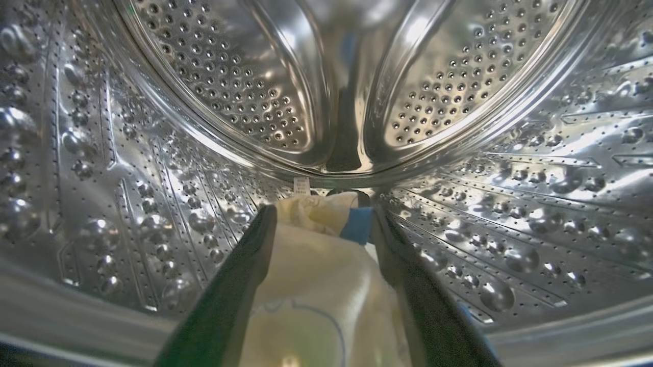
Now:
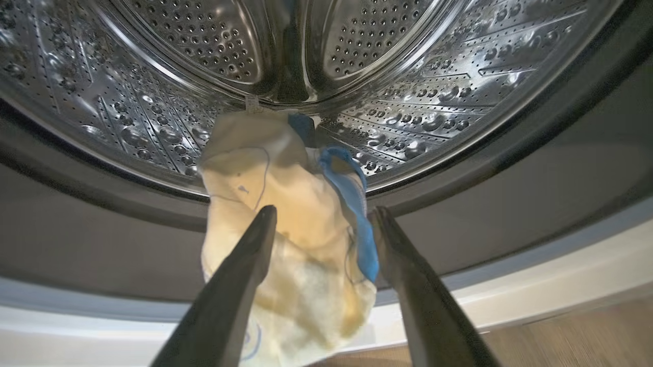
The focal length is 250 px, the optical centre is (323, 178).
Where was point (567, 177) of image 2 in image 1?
out of view
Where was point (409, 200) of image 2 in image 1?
out of view
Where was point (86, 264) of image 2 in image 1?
out of view
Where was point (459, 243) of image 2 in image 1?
out of view
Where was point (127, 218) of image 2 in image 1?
out of view
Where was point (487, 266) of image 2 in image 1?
out of view
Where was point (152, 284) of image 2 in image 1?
out of view
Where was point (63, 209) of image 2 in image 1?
out of view
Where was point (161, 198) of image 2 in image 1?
out of view
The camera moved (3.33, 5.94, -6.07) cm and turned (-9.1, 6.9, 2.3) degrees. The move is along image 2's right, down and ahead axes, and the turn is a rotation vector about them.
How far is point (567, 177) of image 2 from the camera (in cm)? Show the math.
In image 1: out of view, so can't triangulate
Estimated depth ≈ 10.7 cm
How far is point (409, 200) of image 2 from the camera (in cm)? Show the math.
In image 1: out of view, so can't triangulate
Estimated depth ≈ 16.9 cm
